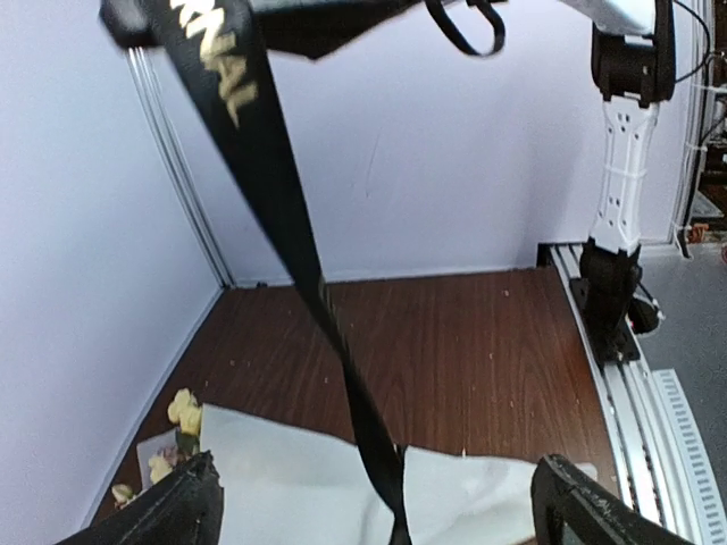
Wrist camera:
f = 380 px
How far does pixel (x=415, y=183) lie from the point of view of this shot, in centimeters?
68.9 cm
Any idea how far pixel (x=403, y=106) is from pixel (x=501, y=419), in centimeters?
51.2 cm
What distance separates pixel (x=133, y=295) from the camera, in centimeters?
60.2 cm
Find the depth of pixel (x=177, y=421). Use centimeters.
50.4 cm
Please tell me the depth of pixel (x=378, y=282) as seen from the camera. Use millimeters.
733 mm
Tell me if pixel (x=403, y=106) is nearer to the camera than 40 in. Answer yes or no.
Yes
